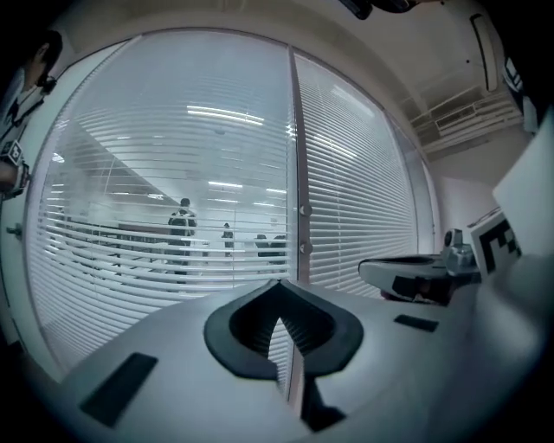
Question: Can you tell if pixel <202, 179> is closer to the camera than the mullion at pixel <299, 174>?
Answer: Yep

